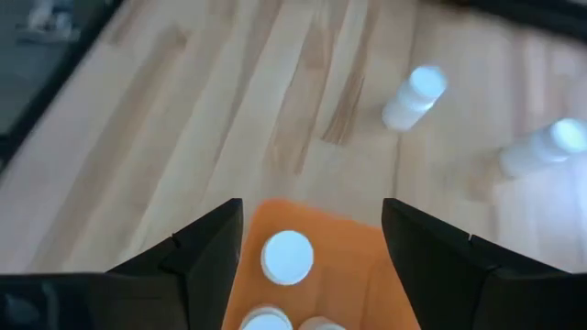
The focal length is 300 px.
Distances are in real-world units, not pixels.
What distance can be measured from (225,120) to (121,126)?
0.109m

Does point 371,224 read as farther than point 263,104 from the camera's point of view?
No

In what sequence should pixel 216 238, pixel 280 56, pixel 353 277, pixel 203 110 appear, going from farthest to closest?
pixel 280 56, pixel 203 110, pixel 353 277, pixel 216 238

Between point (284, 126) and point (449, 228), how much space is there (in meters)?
0.266

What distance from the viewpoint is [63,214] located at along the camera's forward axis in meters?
0.276

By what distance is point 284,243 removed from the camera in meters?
0.215

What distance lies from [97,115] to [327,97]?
255 millimetres

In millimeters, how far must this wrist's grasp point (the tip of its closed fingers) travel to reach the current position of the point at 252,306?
192

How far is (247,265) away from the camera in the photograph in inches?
10.83

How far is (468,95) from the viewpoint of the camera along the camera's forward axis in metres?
0.378

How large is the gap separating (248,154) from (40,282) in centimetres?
28.4

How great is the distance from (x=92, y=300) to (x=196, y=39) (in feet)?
1.266

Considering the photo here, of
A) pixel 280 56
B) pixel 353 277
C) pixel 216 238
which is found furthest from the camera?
pixel 280 56

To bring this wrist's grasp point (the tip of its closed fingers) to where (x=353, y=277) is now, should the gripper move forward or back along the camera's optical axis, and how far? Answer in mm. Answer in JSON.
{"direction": "forward", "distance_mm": 171}

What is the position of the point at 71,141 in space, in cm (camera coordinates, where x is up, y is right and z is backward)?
(2.3, -22.5, -30.4)

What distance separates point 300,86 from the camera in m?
0.357

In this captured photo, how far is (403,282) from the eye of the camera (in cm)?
9.2

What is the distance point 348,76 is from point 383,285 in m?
0.241

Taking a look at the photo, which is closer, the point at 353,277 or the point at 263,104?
the point at 353,277

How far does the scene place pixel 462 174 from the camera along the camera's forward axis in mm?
334

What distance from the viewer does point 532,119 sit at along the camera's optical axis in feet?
1.227

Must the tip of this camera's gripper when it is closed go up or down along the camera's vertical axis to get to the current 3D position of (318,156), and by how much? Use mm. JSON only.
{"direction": "up", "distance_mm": 27}

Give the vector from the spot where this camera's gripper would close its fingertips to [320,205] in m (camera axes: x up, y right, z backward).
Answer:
(-0.023, 0.020, -0.194)

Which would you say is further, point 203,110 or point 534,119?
point 534,119

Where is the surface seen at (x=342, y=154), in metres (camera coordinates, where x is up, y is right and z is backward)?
(0.011, 0.057, -0.328)

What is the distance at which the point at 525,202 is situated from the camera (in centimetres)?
32.9

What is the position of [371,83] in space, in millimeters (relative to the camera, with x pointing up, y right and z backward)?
(100, 101, -370)
